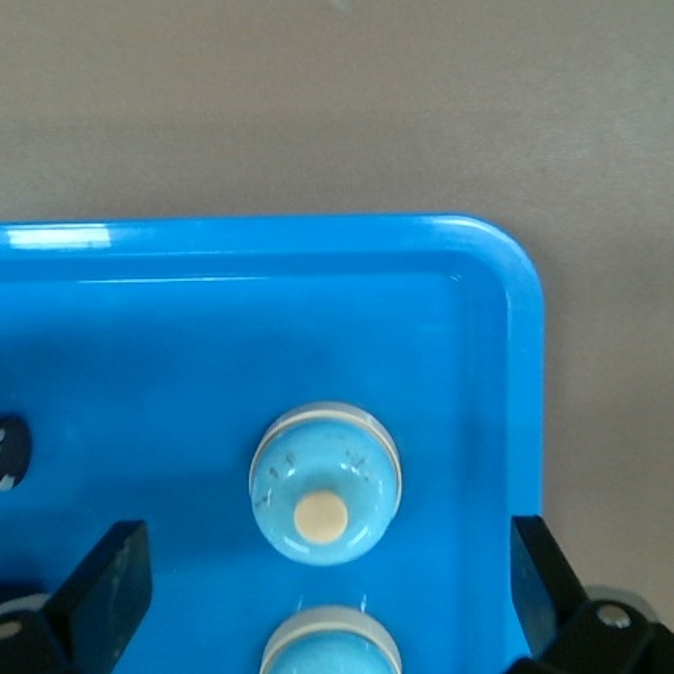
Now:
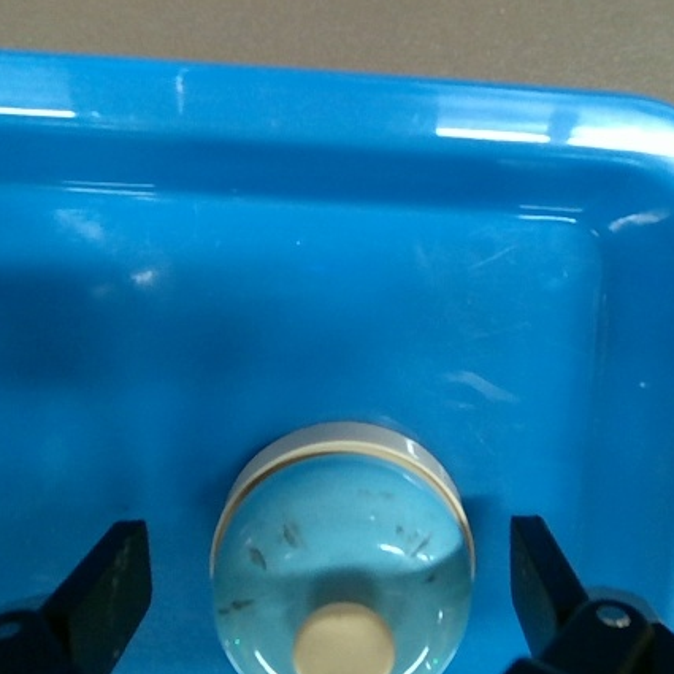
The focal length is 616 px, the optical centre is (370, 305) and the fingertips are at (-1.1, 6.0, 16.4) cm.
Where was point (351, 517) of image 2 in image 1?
[322, 448]
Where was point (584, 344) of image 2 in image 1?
[456, 345]
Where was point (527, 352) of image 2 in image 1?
[422, 352]
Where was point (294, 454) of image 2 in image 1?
[290, 420]
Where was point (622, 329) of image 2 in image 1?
[474, 334]
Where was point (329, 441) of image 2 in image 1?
[309, 412]
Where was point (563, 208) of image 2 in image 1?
[432, 269]
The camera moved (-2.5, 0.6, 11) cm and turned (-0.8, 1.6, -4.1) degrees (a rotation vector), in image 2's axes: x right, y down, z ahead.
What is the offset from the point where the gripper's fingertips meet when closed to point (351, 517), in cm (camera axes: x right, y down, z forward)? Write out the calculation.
In image 1: (322, 448)
Lens distortion: small
Without the rotation = (322, 448) rotated by (0.8, -1.6, 4.1) degrees = (295, 435)
Parallax in y = 435 - 517 = -82 px
Pixels from centre = 435 - 305 = 130 px
Depth = (focal length × move down - pixels from centre × move ahead) / parallax = (616 × 0.6 - 130 × 11) / (-82) = (369.6 - 1430) / (-82) = -1060.4 / (-82) = 12.9 cm
Right of the camera = (x - centre x) × depth / focal length = (351 - 370) × 12.9 / 616 = -0.4 cm
Down from the camera = (y - centre y) × depth / focal length = (517 - 305) × 12.9 / 616 = 4.4 cm
From the fingertips = (right, down, depth) - fingertips = (-0.4, 4.4, 12.9) - (-1.1, 6.0, 16.4) = (0.7, -1.6, -3.5) cm
Is that point where the fingertips would close? no
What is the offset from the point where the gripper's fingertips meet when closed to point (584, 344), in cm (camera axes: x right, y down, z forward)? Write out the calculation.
In image 1: (456, 345)
Lens distortion: small
Without the rotation = (456, 345) rotated by (0.8, -1.6, 4.1) degrees = (436, 342)
Parallax in x = 436 - 584 = -148 px
Pixels from centre = 436 - 370 = 66 px
Depth = (focal length × move right - pixels from centre × move ahead) / parallax = (616 × (-2.5) - 66 × 11) / (-148) = (-1540 - 726) / (-148) = -2266 / (-148) = 15.3 cm
Right of the camera = (x - centre x) × depth / focal length = (584 - 370) × 15.3 / 616 = 5.3 cm
Down from the camera = (y - centre y) × depth / focal length = (344 - 305) × 15.3 / 616 = 1.0 cm
From the fingertips = (right, down, depth) - fingertips = (5.3, 1.0, 15.3) - (-1.1, 6.0, 16.4) = (6.4, -5.0, -1.1) cm
Is that point where the fingertips would close? no
